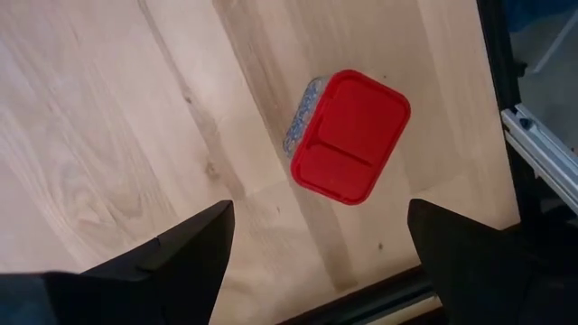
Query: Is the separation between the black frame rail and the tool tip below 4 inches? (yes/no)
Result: no
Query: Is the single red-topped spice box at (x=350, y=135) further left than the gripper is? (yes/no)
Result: no
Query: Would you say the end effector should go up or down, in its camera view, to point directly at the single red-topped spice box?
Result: up
